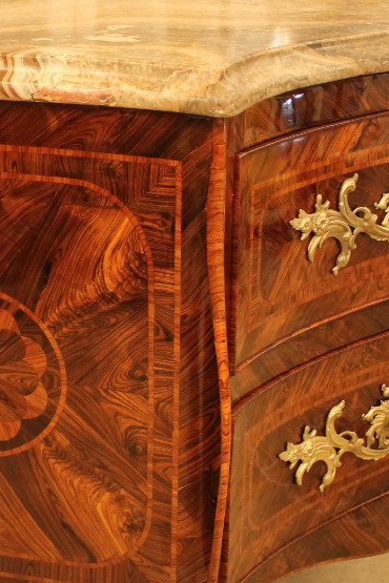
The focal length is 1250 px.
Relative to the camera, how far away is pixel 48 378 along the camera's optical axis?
1.44 m

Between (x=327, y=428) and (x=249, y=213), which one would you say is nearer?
(x=249, y=213)

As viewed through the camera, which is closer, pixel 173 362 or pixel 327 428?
pixel 173 362

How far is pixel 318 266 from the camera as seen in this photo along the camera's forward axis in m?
1.54

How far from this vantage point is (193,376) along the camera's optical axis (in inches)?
54.5

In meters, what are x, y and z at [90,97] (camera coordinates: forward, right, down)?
(1.29, -0.11, -0.20)

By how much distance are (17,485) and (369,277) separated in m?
0.53

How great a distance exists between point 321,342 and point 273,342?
11 cm

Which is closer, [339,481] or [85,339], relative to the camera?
[85,339]

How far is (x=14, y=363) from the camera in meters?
1.45

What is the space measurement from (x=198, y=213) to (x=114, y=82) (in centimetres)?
16

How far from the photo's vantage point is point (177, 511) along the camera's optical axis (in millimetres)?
1429

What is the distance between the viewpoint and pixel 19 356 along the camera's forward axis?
56.9 inches

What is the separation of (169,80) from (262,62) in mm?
139

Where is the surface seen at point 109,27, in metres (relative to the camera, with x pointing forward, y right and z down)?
(1.58, -0.11, -0.34)

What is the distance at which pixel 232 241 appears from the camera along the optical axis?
1364 millimetres

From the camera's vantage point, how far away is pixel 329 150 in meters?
1.51

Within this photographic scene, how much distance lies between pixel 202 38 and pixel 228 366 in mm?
396

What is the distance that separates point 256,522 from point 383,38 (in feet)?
2.03

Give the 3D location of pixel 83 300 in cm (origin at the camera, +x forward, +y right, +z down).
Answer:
(139, -12, 1)

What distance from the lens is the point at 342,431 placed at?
1.68 meters
